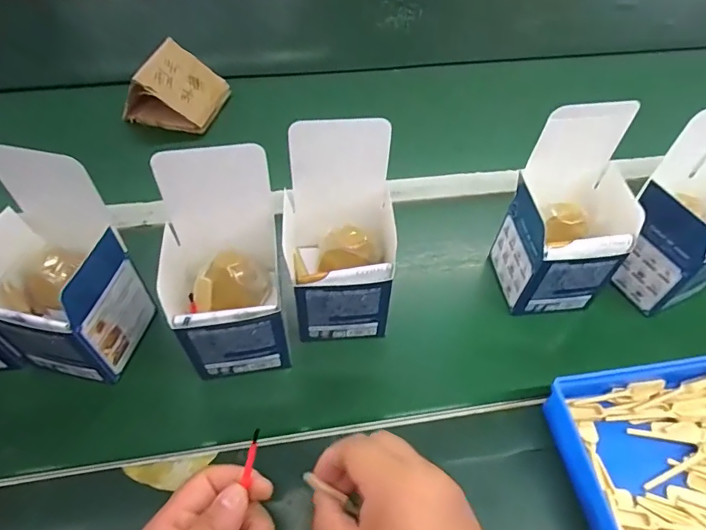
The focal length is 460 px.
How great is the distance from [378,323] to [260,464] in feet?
0.63

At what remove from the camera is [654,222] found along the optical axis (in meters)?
0.42

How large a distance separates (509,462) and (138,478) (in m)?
0.29

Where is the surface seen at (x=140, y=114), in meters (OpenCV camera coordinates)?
(-0.293, -0.207, 0.641)

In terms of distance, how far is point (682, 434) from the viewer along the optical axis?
14.65 inches

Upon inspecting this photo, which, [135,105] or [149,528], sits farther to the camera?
[135,105]

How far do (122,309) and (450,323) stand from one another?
0.38m

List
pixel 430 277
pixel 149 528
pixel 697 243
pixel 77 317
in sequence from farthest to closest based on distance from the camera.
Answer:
pixel 430 277
pixel 697 243
pixel 77 317
pixel 149 528

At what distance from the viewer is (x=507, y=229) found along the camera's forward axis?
460 mm

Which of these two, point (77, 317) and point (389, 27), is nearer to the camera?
point (77, 317)

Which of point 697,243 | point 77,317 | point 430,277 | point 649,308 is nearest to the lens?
point 77,317

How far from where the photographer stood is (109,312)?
378 millimetres

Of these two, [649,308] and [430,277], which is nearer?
[649,308]

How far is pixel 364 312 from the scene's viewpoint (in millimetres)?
407

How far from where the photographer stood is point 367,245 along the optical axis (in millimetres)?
398

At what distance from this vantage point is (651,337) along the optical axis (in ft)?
1.78

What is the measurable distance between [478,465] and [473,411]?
46 mm

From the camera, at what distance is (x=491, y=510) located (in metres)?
0.35

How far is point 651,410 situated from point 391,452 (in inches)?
9.55

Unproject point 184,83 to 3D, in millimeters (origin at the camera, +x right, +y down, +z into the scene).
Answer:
(-225, -242, 619)

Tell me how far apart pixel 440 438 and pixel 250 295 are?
0.722ft

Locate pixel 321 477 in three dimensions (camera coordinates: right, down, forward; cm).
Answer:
(-2.2, 14.6, 32.0)

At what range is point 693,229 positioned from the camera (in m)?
0.39
